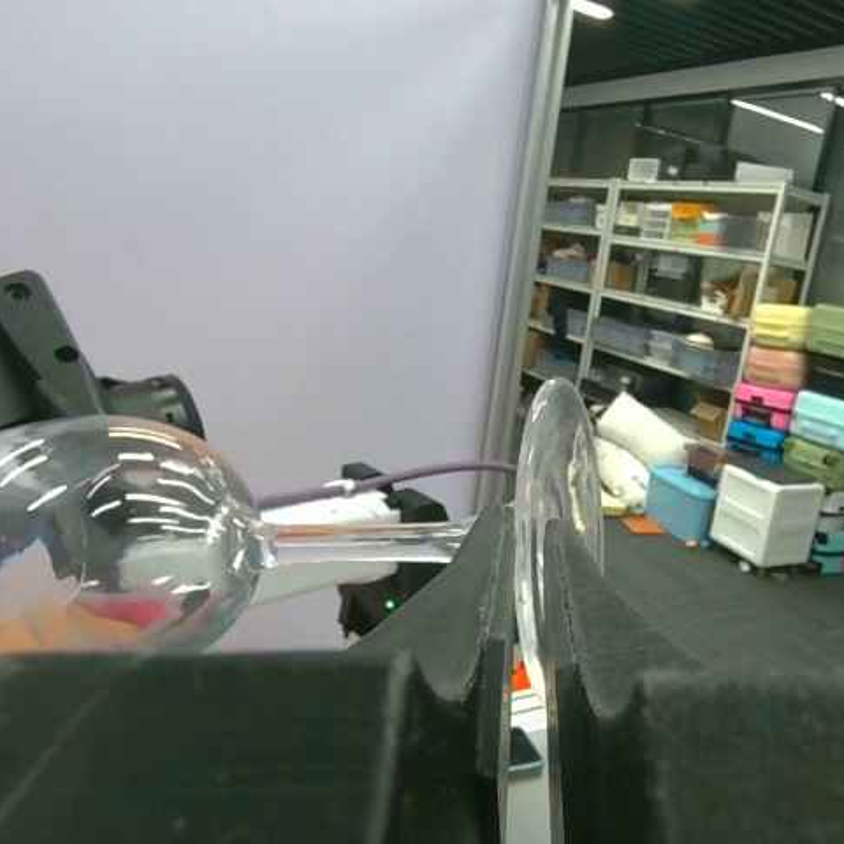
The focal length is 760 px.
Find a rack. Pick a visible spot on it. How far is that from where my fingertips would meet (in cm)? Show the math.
Where the fingertips would meet: pixel (526, 524), depth: about 14.9 cm
Rack: pixel (628, 303), depth: about 473.5 cm
Forward = object depth - fingertip depth = 473.5 - 14.9 = 458.6 cm
Right of the fingertips: about 61.2 cm
Down from the fingertips: about -80.6 cm
Straight-line distance = sqrt(forward^2 + right^2 + down^2) = sqrt(458.6^2 + 61.2^2 + (-80.6)^2) = 469.6 cm
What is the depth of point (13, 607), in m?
0.208
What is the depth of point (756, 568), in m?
3.530
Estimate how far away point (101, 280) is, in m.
0.657
